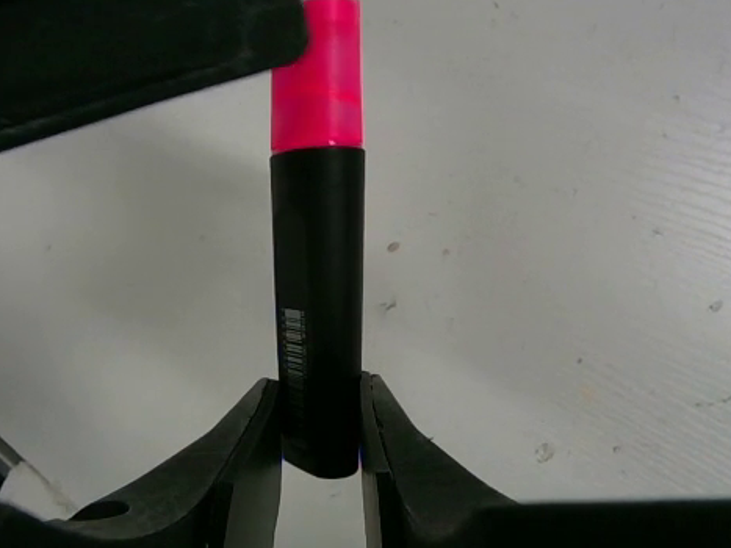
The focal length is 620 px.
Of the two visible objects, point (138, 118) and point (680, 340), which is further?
point (138, 118)

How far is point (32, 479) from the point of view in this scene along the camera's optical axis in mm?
347

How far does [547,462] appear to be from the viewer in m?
0.25

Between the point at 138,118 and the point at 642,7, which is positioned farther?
the point at 138,118

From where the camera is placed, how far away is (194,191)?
330mm

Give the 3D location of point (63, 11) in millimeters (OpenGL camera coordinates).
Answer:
(-51, 44, -105)

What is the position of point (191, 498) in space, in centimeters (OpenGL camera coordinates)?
(-2.2, -2.8, -7.5)

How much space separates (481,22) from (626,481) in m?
0.20

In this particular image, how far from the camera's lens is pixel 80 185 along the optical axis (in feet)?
1.19

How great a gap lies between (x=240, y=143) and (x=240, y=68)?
0.704ft

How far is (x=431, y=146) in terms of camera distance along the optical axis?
11.15 inches

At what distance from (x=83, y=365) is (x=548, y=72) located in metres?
0.28

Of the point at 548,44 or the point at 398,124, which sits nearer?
the point at 548,44

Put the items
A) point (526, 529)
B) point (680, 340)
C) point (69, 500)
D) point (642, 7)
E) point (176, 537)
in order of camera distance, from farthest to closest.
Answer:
point (69, 500) > point (642, 7) > point (680, 340) > point (176, 537) > point (526, 529)

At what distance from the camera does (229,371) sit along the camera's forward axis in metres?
0.31

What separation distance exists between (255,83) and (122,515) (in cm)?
28.7

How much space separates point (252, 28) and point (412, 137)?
18.0 cm

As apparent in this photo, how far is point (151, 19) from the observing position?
0.356 ft

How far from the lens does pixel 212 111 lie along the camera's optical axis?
13.08 inches

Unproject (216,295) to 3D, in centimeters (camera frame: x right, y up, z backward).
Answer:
(-7.6, -1.1, -31.5)

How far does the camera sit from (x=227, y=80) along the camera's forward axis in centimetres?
11.6

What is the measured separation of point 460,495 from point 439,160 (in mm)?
220

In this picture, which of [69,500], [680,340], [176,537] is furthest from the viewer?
[69,500]
